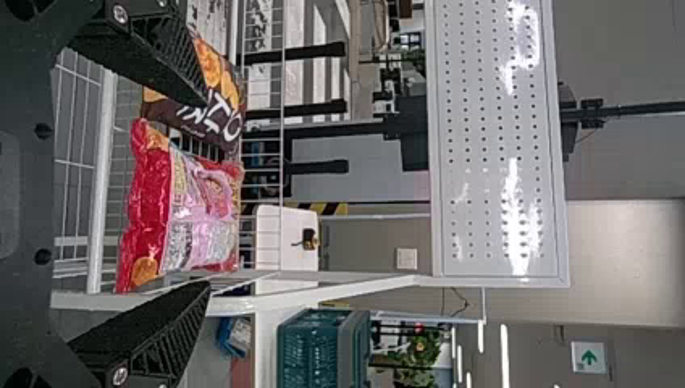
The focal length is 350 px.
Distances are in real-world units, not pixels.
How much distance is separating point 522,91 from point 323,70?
4462 millimetres

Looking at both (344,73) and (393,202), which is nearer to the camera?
(393,202)

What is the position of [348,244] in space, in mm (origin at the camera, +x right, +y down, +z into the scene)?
(2, 333, 2232)

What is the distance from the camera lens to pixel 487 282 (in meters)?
0.515

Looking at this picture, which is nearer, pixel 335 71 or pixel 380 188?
pixel 380 188

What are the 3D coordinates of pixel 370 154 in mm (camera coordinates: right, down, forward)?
(140, -232, 2141)

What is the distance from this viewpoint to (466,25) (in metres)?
0.567

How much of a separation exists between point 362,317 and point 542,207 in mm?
830

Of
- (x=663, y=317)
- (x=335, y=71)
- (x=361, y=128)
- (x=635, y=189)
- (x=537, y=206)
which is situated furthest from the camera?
(x=335, y=71)

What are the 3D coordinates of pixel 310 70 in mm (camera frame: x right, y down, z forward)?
(-439, -1457, 4179)

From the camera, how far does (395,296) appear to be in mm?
2123

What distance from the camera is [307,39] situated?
13.301ft

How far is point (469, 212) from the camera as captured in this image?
0.530m

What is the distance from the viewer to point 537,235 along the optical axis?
0.510 m

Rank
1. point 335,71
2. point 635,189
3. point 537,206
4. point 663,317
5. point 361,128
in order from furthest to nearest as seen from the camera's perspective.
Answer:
point 335,71 → point 635,189 → point 663,317 → point 361,128 → point 537,206

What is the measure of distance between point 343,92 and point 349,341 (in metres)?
5.272

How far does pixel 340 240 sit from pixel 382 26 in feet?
24.598

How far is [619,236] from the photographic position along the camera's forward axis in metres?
1.912

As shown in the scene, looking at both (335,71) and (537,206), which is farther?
(335,71)

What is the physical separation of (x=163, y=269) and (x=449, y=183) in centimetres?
40.2

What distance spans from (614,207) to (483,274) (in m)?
1.908

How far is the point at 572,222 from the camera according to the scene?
1.968 meters

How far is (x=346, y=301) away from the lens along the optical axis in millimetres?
2190
